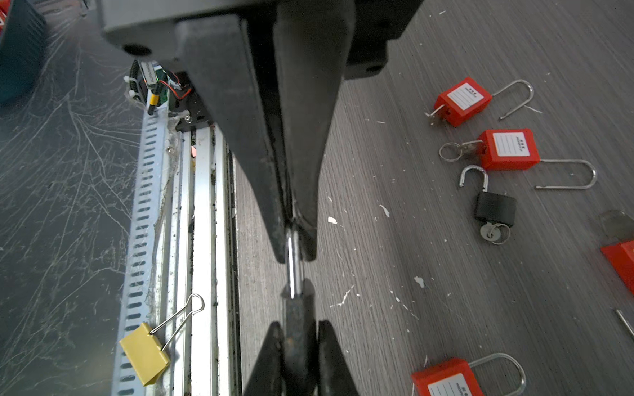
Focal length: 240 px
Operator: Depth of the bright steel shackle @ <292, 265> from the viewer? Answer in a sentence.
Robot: It's roughly 8.6 cm from the lens.
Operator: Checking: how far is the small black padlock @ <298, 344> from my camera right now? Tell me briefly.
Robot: Roughly 7.6 cm.
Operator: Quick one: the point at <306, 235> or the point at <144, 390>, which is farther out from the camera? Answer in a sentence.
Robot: The point at <144, 390> lies farther out.
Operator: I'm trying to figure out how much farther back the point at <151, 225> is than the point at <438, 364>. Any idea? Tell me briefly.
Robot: 6.7 cm.
